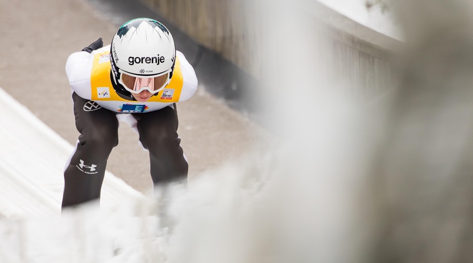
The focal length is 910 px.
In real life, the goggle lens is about 0.17 metres long.
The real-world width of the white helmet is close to 0.23 metres.
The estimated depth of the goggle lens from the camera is 3.27 metres.
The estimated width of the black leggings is 0.44 metres.
